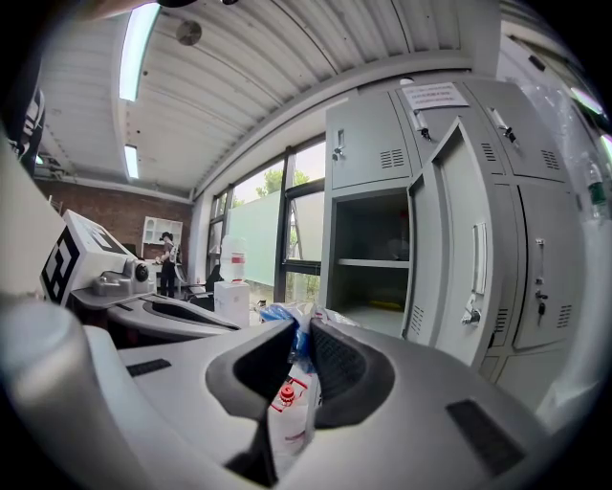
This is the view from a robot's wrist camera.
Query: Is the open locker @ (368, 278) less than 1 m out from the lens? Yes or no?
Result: yes
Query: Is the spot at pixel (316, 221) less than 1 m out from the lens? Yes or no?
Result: no
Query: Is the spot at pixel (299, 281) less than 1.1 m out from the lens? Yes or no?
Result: no
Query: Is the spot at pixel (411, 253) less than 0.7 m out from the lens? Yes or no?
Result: yes
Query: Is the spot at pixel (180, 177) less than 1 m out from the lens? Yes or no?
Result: no
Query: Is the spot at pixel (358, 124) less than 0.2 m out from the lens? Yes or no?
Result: no
